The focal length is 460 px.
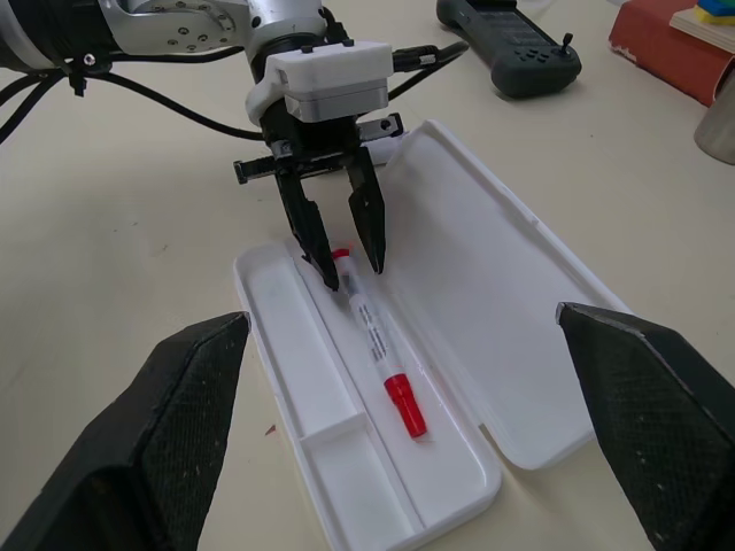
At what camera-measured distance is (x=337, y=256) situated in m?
0.305

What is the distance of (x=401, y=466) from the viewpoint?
0.732ft

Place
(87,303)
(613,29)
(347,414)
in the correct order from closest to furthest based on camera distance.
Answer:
(347,414) → (87,303) → (613,29)

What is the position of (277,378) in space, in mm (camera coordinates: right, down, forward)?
(-47, 58, 256)

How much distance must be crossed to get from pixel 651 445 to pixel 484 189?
0.622 ft

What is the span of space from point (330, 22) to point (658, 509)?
0.897 ft

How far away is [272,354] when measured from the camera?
26.5 cm

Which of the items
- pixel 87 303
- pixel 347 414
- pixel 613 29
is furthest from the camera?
pixel 613 29

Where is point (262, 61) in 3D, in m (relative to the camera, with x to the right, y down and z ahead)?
(-0.057, -0.124, 0.257)

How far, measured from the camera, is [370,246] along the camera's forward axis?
0.921 feet

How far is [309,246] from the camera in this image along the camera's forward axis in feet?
0.876

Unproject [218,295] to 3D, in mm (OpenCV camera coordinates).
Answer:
(-93, 12, 293)

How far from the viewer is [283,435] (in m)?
0.236

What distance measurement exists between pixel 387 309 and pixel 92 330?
0.183m

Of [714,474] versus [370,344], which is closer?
[714,474]

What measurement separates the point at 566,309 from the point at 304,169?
0.665ft

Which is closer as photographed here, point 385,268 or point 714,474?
point 714,474

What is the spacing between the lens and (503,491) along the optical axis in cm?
22.1

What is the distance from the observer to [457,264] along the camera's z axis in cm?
25.2

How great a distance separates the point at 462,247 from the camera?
25.0 cm

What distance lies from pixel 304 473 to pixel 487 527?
91 millimetres

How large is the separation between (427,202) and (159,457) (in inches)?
9.12

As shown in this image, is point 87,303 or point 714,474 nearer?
point 714,474
